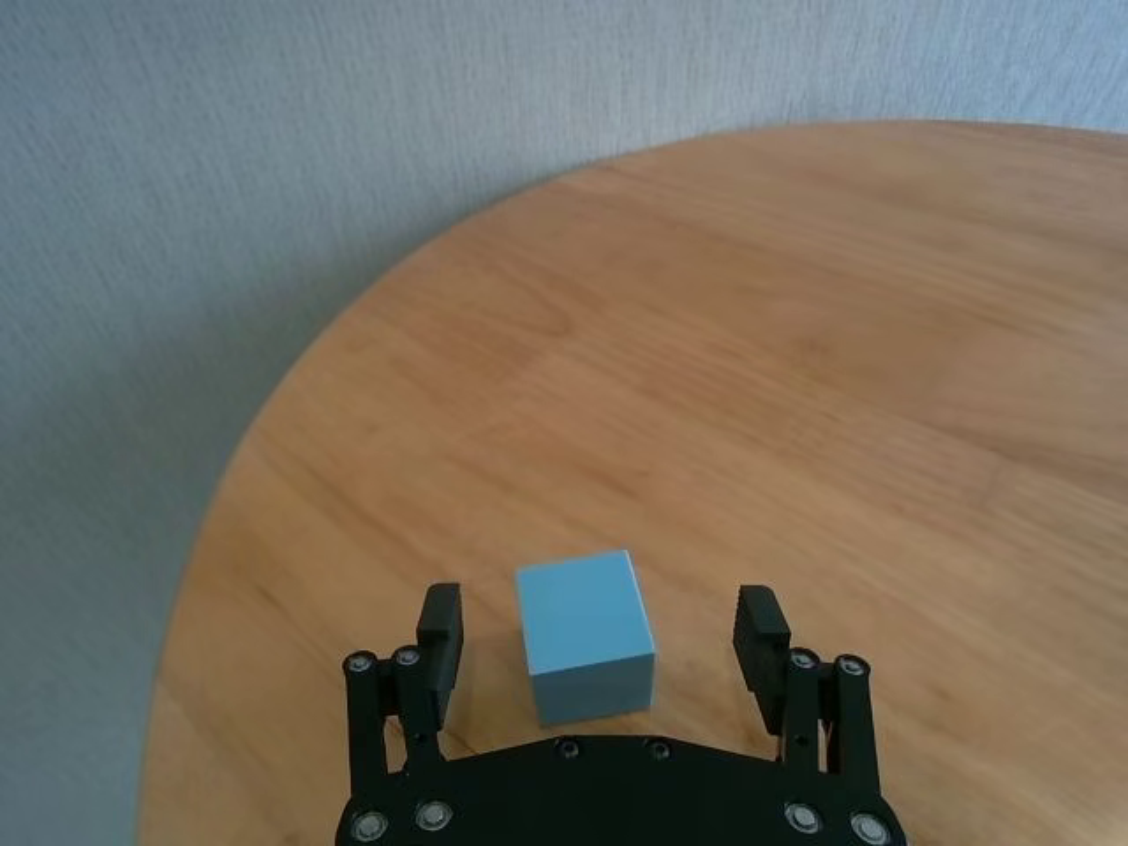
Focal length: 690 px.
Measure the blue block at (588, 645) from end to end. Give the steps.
Real size: about 4.1 cm
Opposite edges: (574, 560), (601, 716)
Size in the image = sqrt((601 - 574)^2 + (716 - 560)^2) = 158 px
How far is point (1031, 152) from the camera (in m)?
0.394
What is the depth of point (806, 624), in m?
0.195
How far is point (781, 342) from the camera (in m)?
0.287
